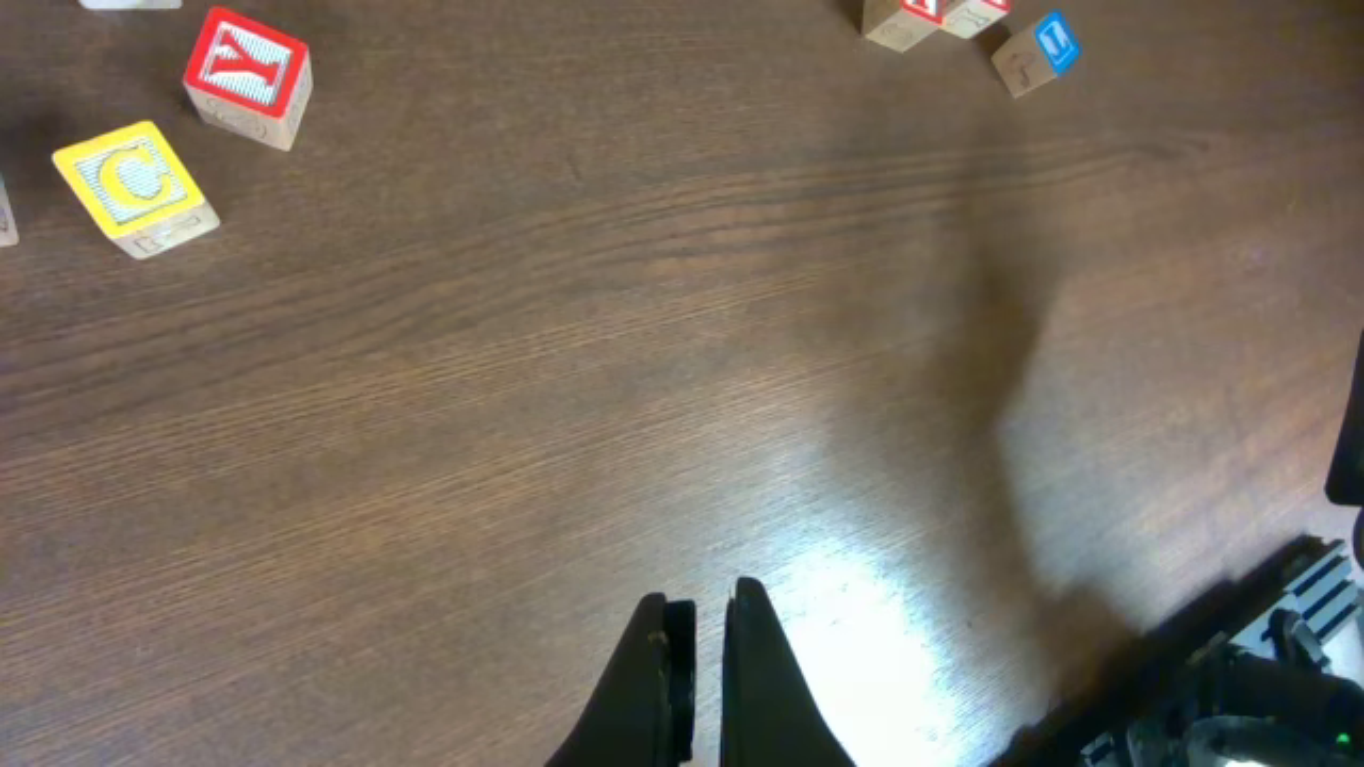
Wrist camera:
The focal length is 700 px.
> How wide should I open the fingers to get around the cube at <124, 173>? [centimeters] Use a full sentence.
A grasp on the cube at <124, 173> requires a jaw opening of about 3.0 centimetres.
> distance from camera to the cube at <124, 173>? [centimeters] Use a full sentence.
The cube at <124, 173> has a depth from the camera of 21.8 centimetres.
